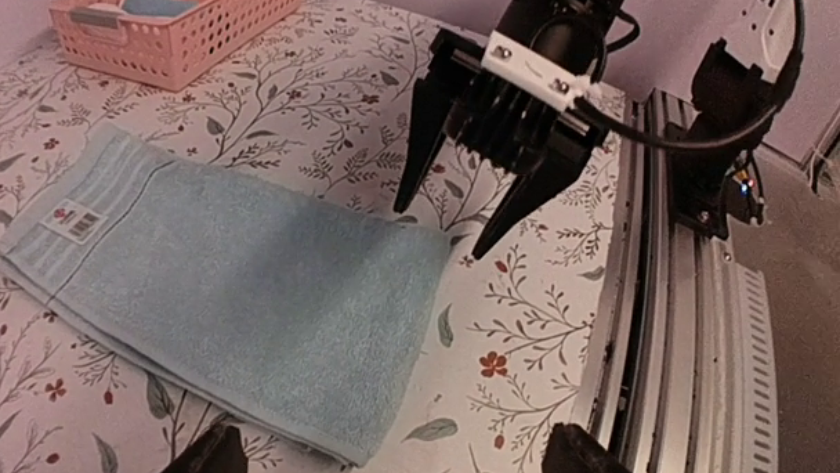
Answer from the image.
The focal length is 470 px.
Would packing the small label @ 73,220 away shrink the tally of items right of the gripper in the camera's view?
No

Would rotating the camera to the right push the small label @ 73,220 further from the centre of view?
Yes

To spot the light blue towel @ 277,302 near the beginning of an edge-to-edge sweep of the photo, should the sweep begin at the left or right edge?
Left

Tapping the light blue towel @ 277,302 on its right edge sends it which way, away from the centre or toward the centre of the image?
Away from the centre

